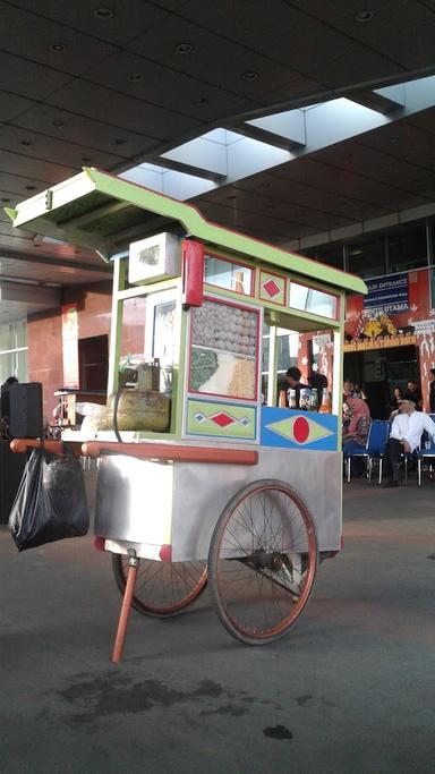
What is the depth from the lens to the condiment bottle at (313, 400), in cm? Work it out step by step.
Edge pixels: (315, 387), (313, 411)
Real span parallel to the image plane ≈ 15.1 cm
Span in pixels = √((315 − 313)² + (411 − 387)²) = 24 px
Focal length ≈ 740 px
Distance from the camera = focal length × real span / span in pixels = 740 × 15.1 / 24 = 465.6 cm
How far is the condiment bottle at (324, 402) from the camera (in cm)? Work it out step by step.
Edge pixels: (326, 387), (324, 413)
Real span parallel to the image plane ≈ 16.6 cm
Span in pixels = √((326 − 324)² + (413 − 387)²) = 26 px
Distance from the camera = focal length × real span / span in pixels = 740 × 16.6 / 26 = 472.5 cm
